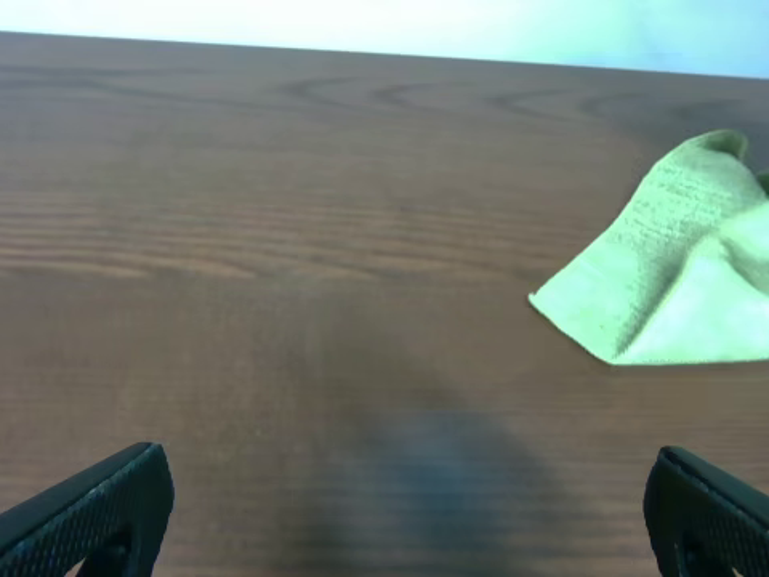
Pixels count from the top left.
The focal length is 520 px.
### If we only count the gripper's forward direction, how far is the cloth seen at x=744, y=262 from the fingertips? Measure in centimeters.
Approx. 21.4 cm

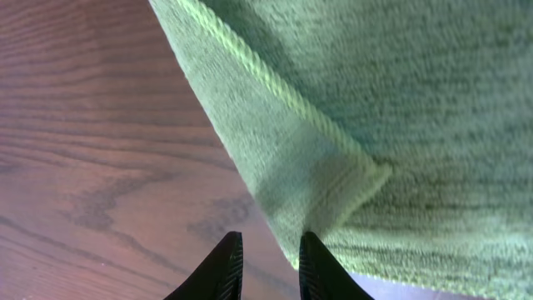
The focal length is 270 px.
### If we only count the gripper's forward direction, how far is the cloth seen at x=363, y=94 from the fingertips? Measure in centimeters.
Approx. 1.0 cm

